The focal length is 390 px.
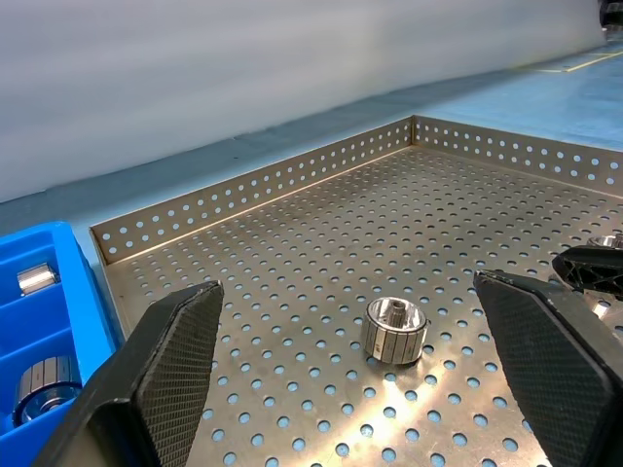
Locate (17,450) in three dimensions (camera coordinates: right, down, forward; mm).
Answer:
(-122, 90, 156)

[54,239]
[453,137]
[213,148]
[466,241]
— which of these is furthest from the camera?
[213,148]

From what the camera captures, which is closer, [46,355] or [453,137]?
[46,355]

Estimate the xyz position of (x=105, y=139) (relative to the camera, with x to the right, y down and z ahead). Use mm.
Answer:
(-278, -129, 511)

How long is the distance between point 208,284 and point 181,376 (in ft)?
0.09

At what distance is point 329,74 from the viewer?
2.160 ft

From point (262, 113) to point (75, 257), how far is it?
0.44 metres

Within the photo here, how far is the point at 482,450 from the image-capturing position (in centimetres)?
17.7

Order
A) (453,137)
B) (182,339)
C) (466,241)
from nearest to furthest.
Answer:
1. (182,339)
2. (466,241)
3. (453,137)

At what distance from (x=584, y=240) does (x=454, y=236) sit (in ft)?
0.33

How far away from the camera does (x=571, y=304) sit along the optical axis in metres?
0.07

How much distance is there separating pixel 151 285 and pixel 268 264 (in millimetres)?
98

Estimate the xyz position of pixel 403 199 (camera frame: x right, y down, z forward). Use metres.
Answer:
(0.094, -0.036, 0.393)

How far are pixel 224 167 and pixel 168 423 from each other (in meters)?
0.47

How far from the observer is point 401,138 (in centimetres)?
50.4

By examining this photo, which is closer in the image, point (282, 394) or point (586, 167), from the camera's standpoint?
point (282, 394)

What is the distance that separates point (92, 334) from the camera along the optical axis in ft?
0.59

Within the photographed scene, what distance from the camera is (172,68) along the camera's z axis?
517mm

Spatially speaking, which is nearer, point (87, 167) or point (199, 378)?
point (199, 378)

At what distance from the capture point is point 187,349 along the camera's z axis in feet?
0.26

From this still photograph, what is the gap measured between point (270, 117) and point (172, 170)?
0.20 metres

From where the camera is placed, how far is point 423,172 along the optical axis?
44.5 centimetres

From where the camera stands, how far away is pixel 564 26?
90.3 cm
